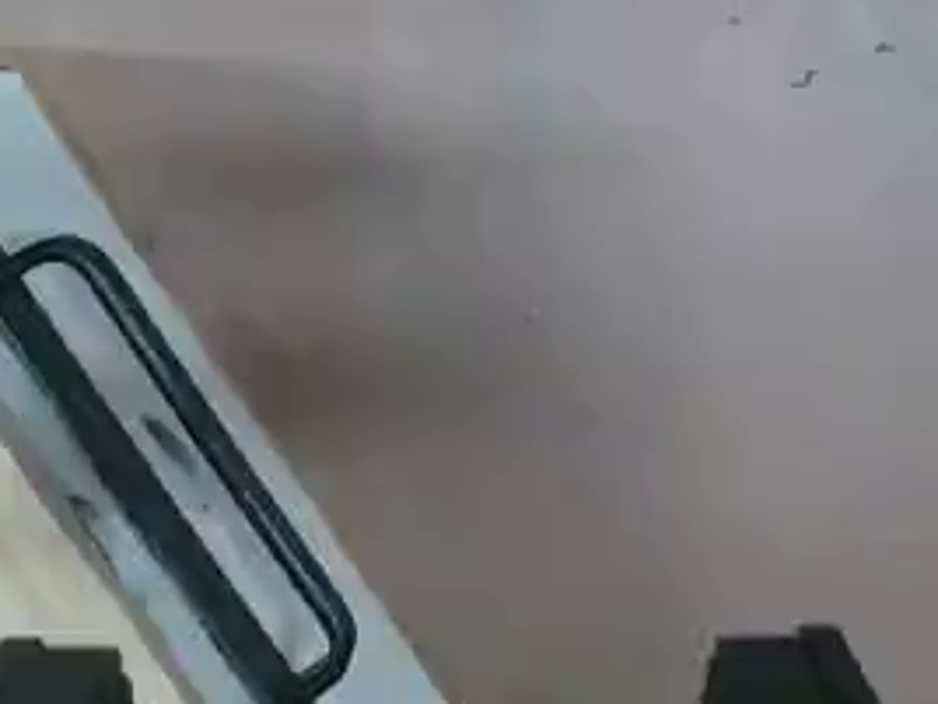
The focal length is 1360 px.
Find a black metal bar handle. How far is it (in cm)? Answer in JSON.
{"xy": [281, 688], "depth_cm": 41.9}
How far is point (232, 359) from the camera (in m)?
0.570
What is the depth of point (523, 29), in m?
0.552
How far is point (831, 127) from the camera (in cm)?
55.6
